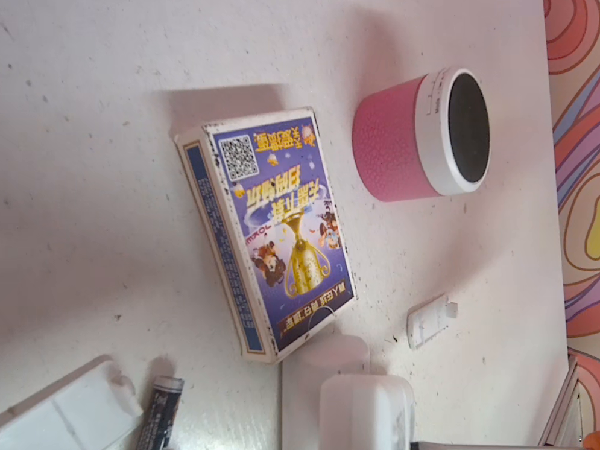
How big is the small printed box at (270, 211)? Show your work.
Physical size ≈ 8.7 cm
Opposite edges: (241, 118), (310, 335)
Size in pixels = √((310 − 241)² + (335 − 118)²) = 228 px
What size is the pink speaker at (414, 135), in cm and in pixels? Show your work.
Physical size ≈ 7.7 cm
Opposite edges: (352, 142), (488, 127)
Size in pixels = √((488 − 352)² + (142 − 127)²) = 137 px
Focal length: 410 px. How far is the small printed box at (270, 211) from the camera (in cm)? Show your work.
Depth = focal length × physical size ÷ size in pixels = 410 × 8.7 ÷ 228 = 15.6 cm
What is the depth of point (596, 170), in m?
0.600
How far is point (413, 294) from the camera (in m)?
0.283
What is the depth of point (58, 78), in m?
0.122
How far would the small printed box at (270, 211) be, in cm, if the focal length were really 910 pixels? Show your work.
Depth = focal length × physical size ÷ size in pixels = 910 × 8.7 ÷ 228 = 34.7 cm
